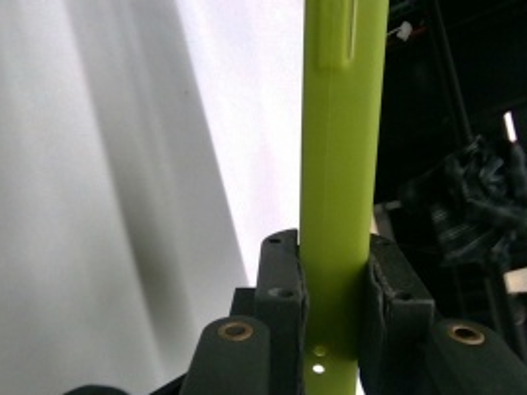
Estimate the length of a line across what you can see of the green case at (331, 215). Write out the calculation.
True size ~ 1.4 cm
Opposite edges: (302, 215), (370, 217)
Size in pixels = sqrt((370 - 302)**2 + (217 - 215)**2) = 68 px
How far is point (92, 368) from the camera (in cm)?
13.1
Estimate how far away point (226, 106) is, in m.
0.231
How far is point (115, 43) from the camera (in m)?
0.166
